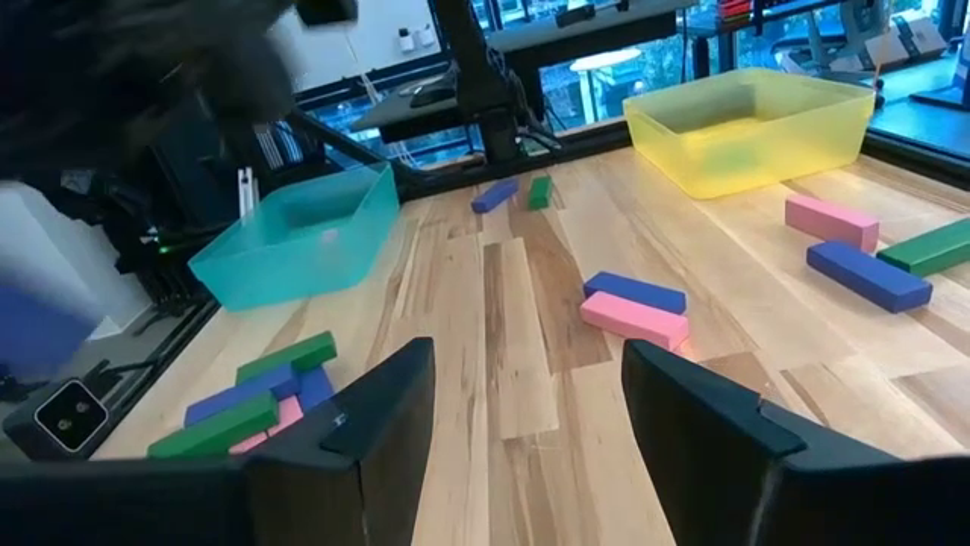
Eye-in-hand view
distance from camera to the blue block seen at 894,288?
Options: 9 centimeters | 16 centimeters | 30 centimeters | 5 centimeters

30 centimeters

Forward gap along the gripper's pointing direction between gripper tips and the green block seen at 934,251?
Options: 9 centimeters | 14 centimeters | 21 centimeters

21 centimeters

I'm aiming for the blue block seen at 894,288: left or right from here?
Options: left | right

right

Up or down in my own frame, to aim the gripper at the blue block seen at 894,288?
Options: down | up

down

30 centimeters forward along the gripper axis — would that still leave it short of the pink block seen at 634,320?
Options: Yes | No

No

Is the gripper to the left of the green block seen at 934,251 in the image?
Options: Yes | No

Yes

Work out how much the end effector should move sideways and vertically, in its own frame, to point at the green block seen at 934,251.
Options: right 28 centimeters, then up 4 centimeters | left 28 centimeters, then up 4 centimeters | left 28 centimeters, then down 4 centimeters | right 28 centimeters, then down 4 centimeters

right 28 centimeters, then down 4 centimeters

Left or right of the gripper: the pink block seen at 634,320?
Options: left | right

right

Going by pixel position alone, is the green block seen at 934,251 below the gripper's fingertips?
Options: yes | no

no

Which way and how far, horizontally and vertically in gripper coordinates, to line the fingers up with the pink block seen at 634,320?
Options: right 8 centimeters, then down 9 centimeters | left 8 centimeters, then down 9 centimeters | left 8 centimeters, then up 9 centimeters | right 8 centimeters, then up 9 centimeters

right 8 centimeters, then down 9 centimeters

